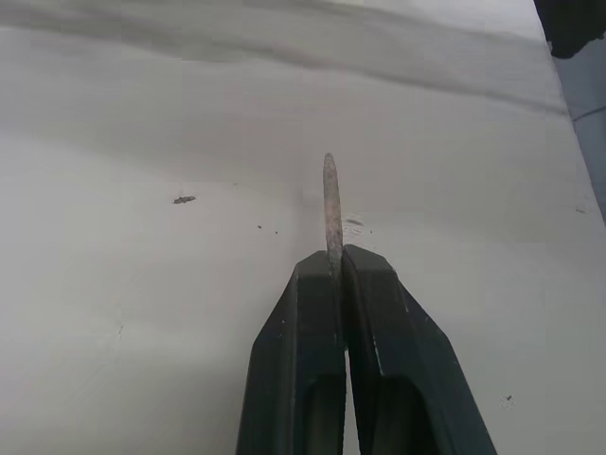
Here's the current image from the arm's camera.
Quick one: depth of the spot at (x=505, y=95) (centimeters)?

I'd estimate 17.6 cm.

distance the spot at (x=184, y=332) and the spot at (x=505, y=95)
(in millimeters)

Roughly 176 mm in a straight line.

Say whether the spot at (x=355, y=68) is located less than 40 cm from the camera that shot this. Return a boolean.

true

